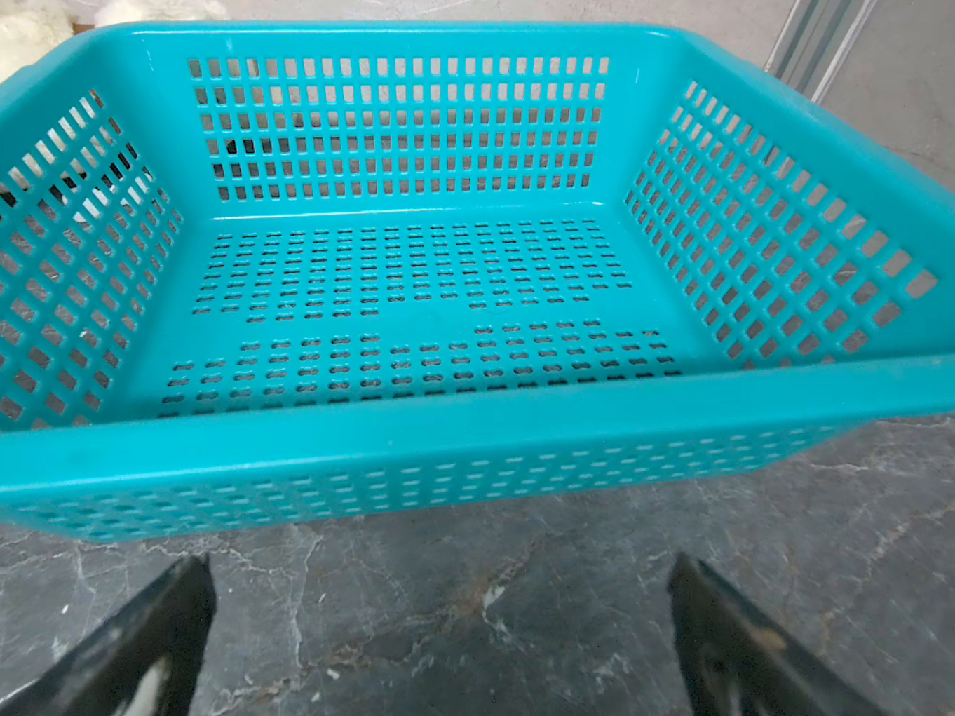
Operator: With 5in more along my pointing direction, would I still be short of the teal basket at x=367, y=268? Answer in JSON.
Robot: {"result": true}
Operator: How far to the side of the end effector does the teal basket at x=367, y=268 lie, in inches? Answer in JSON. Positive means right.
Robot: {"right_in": -1.9}
